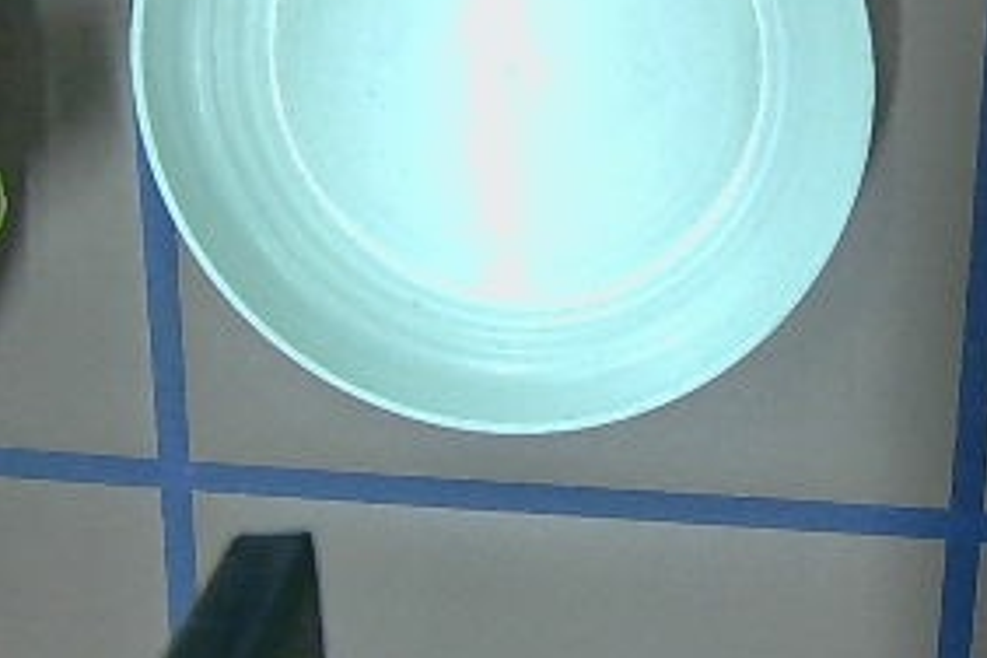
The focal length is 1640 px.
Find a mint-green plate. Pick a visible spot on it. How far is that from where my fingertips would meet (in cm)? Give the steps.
Where the fingertips would meet: pixel (810, 561), depth: about 15.9 cm
Mint-green plate: pixel (505, 61), depth: about 44.7 cm
Forward = object depth - fingertip depth = 44.7 - 15.9 = 28.8 cm
Right of the fingertips: about -6.3 cm
Down from the fingertips: about -6.7 cm
Straight-line distance = sqrt(forward^2 + right^2 + down^2) = sqrt(28.8^2 + (-6.3)^2 + (-6.7)^2) = 30.2 cm
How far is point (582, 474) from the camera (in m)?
0.485
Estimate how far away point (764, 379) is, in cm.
47.2
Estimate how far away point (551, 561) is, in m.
0.494
